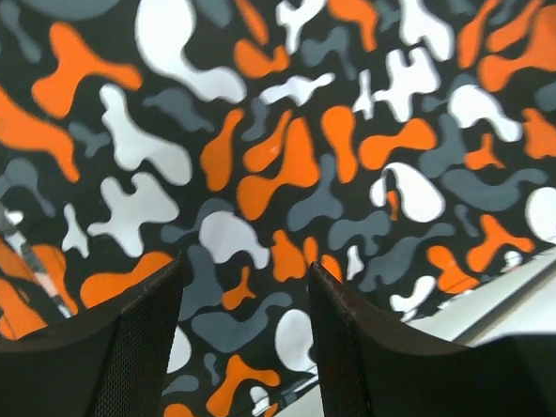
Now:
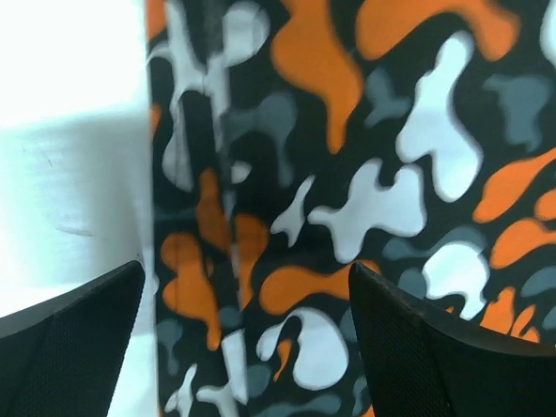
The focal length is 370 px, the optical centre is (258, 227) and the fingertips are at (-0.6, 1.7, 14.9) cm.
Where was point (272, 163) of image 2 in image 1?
[36, 204]
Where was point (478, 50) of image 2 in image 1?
[125, 88]
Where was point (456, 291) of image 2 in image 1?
[237, 251]
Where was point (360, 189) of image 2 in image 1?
[114, 200]
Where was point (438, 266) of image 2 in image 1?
[209, 235]
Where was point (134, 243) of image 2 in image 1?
out of view
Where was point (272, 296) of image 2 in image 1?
[92, 298]
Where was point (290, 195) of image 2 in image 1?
[63, 221]
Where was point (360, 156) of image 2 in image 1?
[96, 178]
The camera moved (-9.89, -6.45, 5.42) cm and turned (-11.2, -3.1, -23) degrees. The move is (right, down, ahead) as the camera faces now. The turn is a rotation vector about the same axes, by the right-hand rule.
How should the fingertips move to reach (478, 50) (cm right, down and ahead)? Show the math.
Match in image 1: (125, 88)
Lens distortion: small
Without the rotation = (125, 88) rotated by (11.2, 3.1, 23) degrees = (219, -41)
Parallax in x = 219 - 478 = -259 px
Pixels from centre = 219 - 258 = -39 px
Depth = (focal length * move right - pixels from centre * move ahead) / parallax = (370 * (-9.89) - (-39) * 5.42) / (-259) = (-3659.3 - (-211.38)) / (-259) = -3447.92 / (-259) = 13.3 cm
Right of the camera = (x - centre x) * depth / focal length = (478 - 258) * 13.3 / 370 = 7.9 cm
Down from the camera = (y - centre y) * depth / focal length = (50 - 227) * 13.3 / 370 = -6.4 cm
From the fingertips = (right, down, depth) - fingertips = (7.9, -6.4, 13.3) - (-0.6, 1.7, 14.9) = (8.5, -8.1, -1.6) cm
Would the fingertips close on that exact spot? no
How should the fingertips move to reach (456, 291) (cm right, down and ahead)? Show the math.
Match in image 1: (237, 251)
Lens distortion: small
Without the rotation = (237, 251) rotated by (11.2, 3.1, 23) degrees = (263, 174)
Parallax in x = 263 - 456 = -193 px
Pixels from centre = 263 - 258 = 5 px
Depth = (focal length * move right - pixels from centre * move ahead) / parallax = (370 * (-9.89) - 5 * 5.42) / (-193) = (-3659.3 - 27.1) / (-193) = -3686.4 / (-193) = 19.1 cm
Right of the camera ≈ 10.4 cm
Down from the camera ≈ 3.4 cm
From the fingertips = (right, down, depth) - fingertips = (10.4, 3.4, 19.1) - (-0.6, 1.7, 14.9) = (11.0, 1.7, 4.2) cm
Would the fingertips close on that exact spot? no
